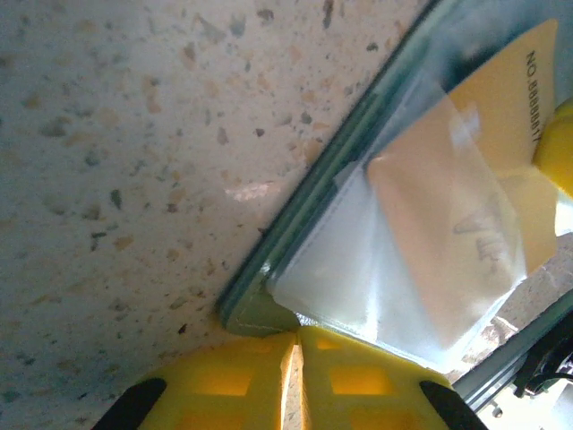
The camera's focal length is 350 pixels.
[request] please estimate depth for the surface at column 543, row 381
I need it in centimeters.
[reply] Close to 33.2 cm.
[request] please estimate depth for the surface at column 356, row 119
I need it in centimeters.
[reply] Close to 7.1 cm.
[request] please estimate depth for the surface at column 365, row 211
I need it in centimeters.
[reply] Close to 7.6 cm.
[request] please estimate depth for the surface at column 390, row 312
I need it in centimeters.
[reply] Close to 9.9 cm.
[request] please estimate depth for the surface at column 329, row 73
I need it in centimeters.
[reply] Close to 6.4 cm.
[request] please estimate depth for the surface at column 450, row 53
I need it in centimeters.
[reply] Close to 7.4 cm.
